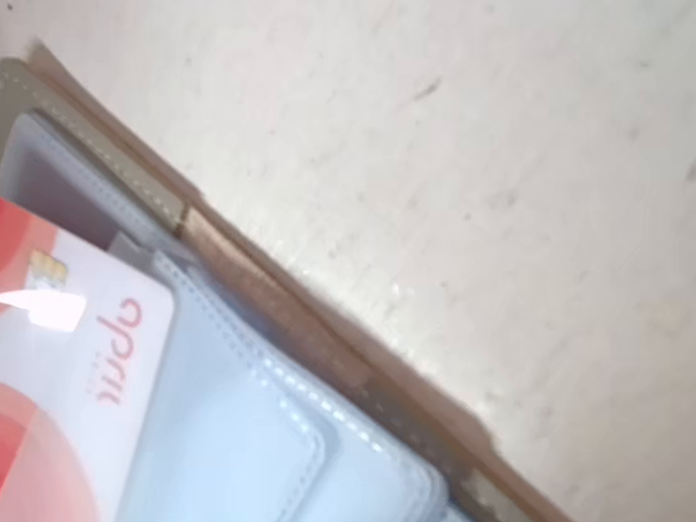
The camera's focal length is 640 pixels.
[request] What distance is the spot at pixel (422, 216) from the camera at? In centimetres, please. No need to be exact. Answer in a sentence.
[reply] That's 9 cm.
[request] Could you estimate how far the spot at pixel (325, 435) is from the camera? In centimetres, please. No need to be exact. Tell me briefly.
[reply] Maybe 9 cm.
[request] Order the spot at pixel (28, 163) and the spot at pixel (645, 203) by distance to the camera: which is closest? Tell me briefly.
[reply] the spot at pixel (645, 203)
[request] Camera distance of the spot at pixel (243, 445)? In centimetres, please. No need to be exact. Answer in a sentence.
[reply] It's about 10 cm away.
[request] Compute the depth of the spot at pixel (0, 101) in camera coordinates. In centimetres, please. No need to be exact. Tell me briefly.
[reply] Estimated at 13 cm.
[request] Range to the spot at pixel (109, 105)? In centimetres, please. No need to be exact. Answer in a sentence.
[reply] It's about 12 cm away.
